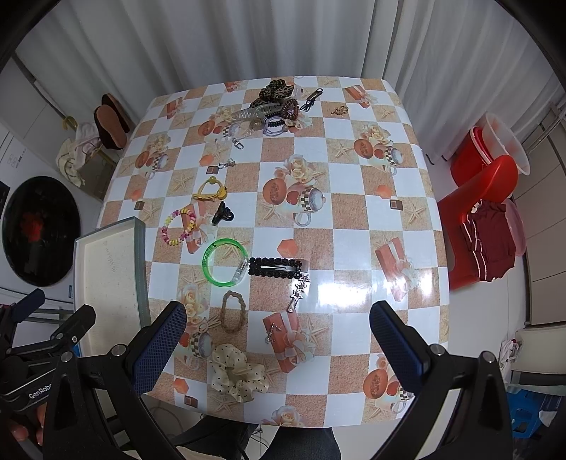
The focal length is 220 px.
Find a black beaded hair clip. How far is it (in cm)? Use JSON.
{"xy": [275, 267], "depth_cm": 32.9}
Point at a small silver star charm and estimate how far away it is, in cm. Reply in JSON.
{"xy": [299, 292], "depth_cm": 31.7}
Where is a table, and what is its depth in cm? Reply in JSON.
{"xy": [354, 248], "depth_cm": 32.8}
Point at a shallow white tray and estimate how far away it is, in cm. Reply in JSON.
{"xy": [106, 283], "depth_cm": 33.7}
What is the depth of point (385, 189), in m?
0.353
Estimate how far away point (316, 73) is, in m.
0.570
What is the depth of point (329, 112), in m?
0.419
